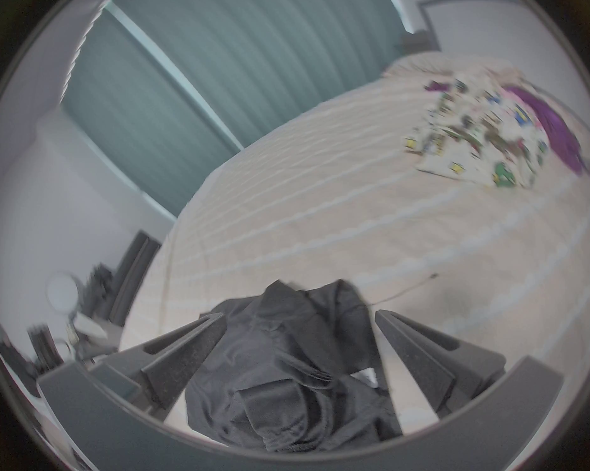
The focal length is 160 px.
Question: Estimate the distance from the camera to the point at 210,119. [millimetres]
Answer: 1156 mm

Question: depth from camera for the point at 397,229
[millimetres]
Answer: 197 mm

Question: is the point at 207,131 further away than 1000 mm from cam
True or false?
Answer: true

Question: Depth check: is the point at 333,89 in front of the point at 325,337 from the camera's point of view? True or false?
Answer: false

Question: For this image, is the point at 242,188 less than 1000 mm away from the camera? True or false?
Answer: true

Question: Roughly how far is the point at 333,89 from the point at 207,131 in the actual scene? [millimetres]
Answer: 1154 mm

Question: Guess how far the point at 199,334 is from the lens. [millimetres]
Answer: 64 mm

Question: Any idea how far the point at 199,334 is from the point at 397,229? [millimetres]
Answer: 232 mm

